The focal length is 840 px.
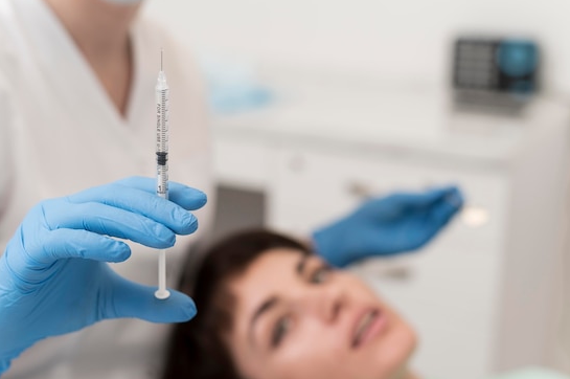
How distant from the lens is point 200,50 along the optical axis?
2157 mm

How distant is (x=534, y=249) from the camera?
1308 mm

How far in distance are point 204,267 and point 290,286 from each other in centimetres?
15

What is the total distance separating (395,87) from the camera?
1953 millimetres

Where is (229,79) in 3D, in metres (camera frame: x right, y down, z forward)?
(-0.12, -0.25, 1.87)

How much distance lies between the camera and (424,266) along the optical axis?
1557 mm

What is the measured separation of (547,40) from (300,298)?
0.92 m

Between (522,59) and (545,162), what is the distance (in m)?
0.31

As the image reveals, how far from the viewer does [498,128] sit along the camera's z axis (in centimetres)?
158

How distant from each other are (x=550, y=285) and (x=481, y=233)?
309mm

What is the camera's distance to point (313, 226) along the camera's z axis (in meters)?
1.65

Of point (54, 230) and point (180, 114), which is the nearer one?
point (54, 230)

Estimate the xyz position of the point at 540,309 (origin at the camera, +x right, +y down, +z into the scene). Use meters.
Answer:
(0.39, 0.18, 1.29)

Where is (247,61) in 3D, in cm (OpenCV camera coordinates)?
(-9, -32, 207)

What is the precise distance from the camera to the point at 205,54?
2.07m

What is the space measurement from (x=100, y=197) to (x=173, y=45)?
1.80 feet

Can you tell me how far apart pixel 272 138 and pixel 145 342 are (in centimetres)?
64

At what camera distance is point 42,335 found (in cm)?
77

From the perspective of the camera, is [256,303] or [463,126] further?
[463,126]

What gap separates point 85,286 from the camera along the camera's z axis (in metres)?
0.77

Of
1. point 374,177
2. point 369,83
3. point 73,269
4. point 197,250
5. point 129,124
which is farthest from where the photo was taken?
point 369,83

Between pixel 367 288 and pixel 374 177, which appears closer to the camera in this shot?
pixel 367 288

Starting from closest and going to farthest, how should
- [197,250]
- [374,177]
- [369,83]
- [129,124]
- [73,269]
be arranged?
1. [73,269]
2. [129,124]
3. [197,250]
4. [374,177]
5. [369,83]
